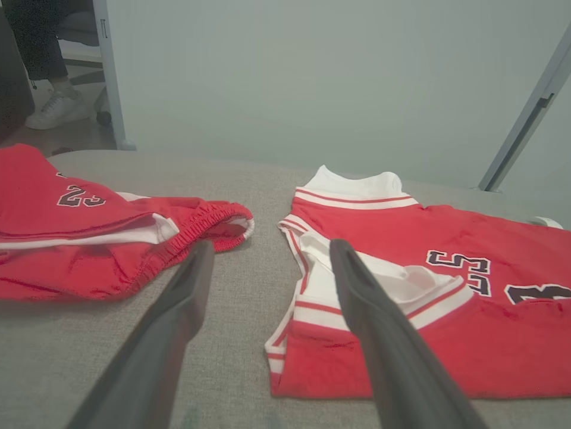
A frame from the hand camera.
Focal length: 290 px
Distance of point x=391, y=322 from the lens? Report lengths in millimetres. About 71 mm
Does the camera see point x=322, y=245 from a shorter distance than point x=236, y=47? Yep
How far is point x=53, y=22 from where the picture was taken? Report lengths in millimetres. About 1279 mm
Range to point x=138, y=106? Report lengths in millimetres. About 712 mm
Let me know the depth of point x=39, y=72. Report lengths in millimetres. About 1335 mm
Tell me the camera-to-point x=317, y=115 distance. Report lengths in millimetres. About 727 mm
